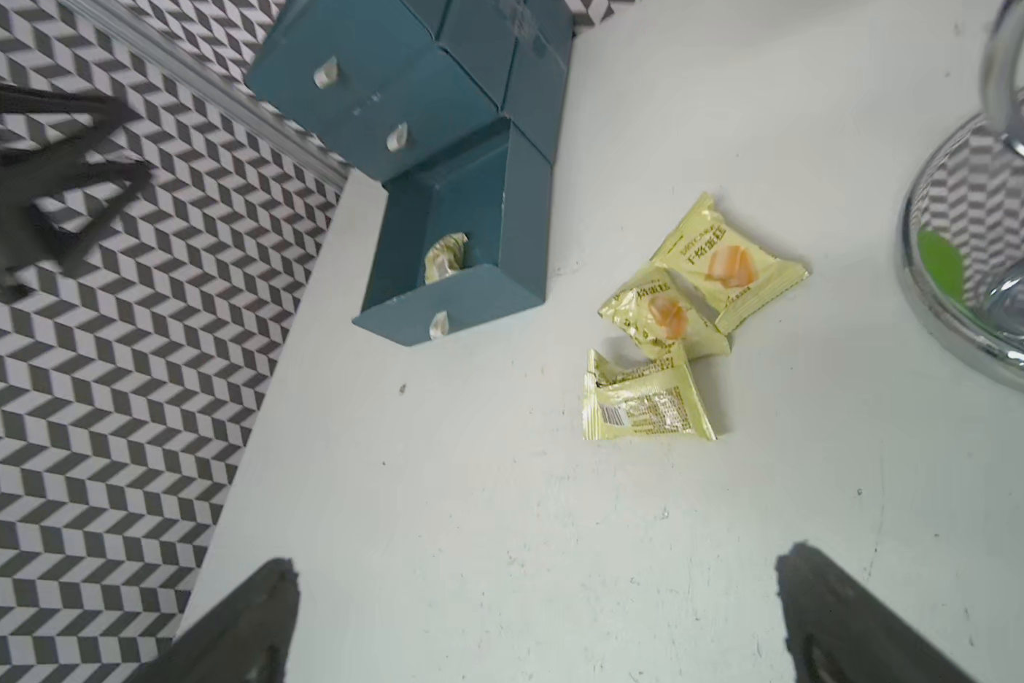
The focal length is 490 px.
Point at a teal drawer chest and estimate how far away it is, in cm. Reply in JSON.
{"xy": [378, 52], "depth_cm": 39.3}
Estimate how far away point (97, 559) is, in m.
0.609
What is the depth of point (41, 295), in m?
0.599
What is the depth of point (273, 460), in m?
0.633
